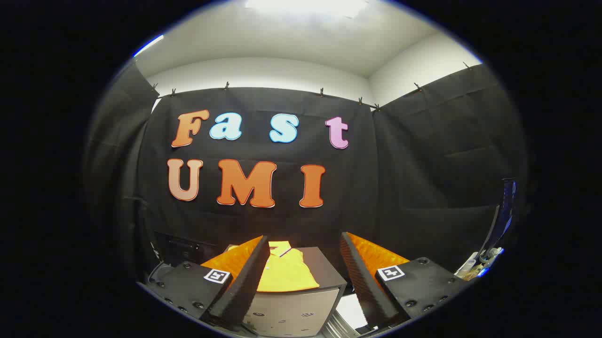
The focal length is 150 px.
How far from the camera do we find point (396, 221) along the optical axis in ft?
3.040

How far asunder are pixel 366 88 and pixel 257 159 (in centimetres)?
221.1

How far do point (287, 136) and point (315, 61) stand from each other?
194.2cm

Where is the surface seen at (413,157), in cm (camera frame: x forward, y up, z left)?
(88.1, 14.6, -76.0)

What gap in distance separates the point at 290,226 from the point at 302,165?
1.562ft

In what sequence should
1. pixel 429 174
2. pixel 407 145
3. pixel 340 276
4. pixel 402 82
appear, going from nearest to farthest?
pixel 340 276
pixel 429 174
pixel 407 145
pixel 402 82

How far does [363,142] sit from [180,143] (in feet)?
4.720

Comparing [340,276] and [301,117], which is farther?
[301,117]

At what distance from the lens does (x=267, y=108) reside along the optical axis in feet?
3.425

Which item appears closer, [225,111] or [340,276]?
[340,276]

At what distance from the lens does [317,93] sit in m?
1.181

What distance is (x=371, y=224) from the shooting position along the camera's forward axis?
3.580ft

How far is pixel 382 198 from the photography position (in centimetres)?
109.0

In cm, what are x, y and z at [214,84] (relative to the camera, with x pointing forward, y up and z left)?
(135.5, 132.3, 115.0)

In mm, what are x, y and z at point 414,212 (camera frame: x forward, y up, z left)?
(813, -290, -732)

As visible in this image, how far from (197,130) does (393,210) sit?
1588 millimetres

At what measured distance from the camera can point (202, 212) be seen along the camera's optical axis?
830mm

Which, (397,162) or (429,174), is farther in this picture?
(397,162)

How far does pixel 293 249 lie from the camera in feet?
1.783

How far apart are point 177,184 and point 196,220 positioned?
1.057 feet

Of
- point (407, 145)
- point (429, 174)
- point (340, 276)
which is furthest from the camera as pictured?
point (407, 145)

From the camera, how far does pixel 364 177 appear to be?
112.4 centimetres

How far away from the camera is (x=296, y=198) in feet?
3.245
